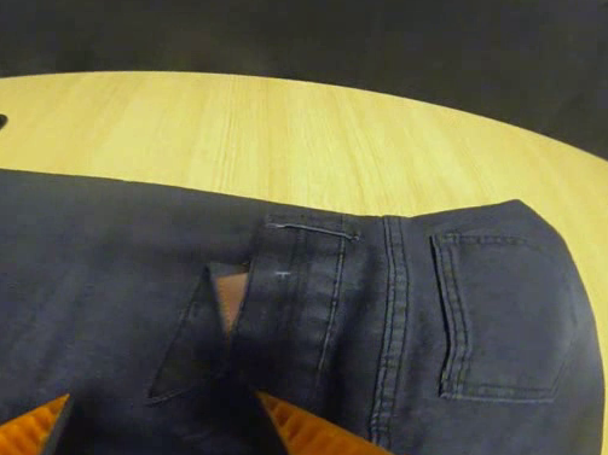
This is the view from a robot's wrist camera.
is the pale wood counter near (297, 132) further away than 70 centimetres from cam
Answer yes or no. no
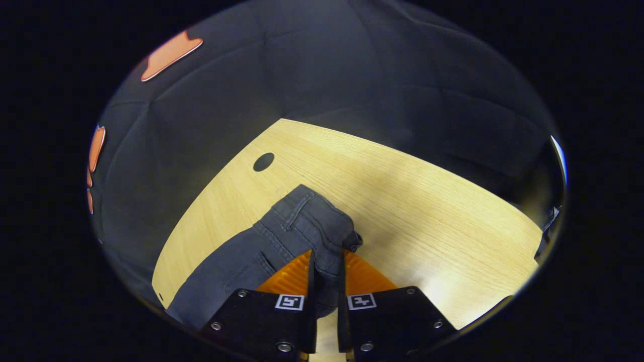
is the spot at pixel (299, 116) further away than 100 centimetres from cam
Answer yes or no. no
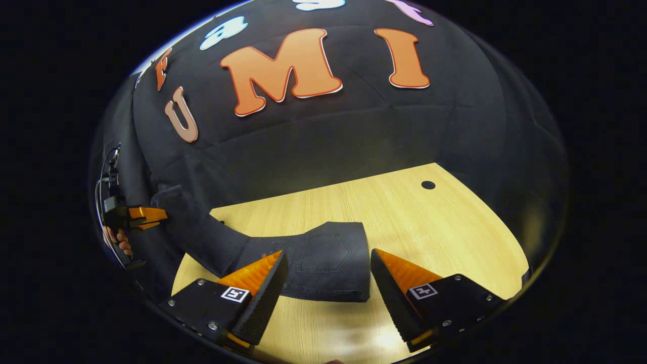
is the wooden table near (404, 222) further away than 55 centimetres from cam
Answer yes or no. no
